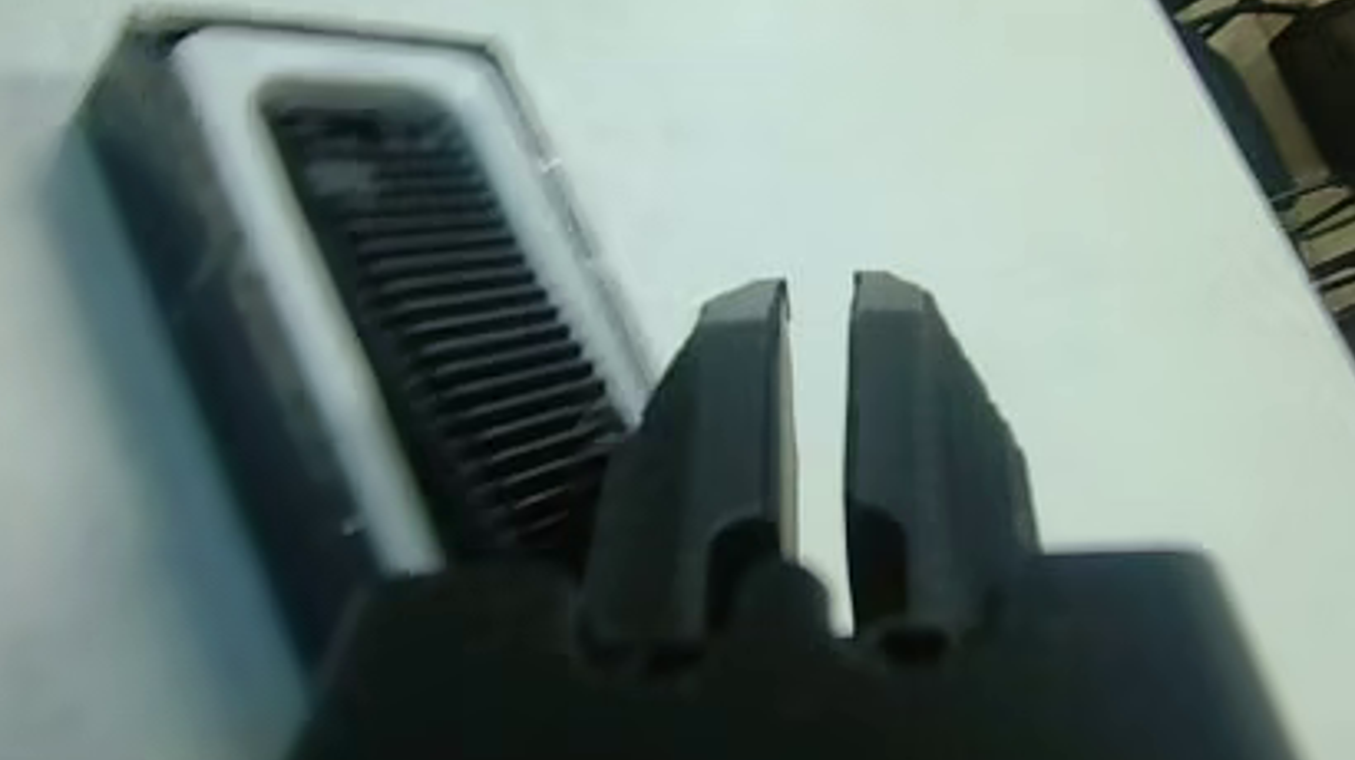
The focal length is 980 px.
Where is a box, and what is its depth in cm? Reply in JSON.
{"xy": [190, 199], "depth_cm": 10.6}
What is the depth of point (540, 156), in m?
0.14
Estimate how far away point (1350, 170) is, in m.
2.32
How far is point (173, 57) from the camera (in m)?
0.11
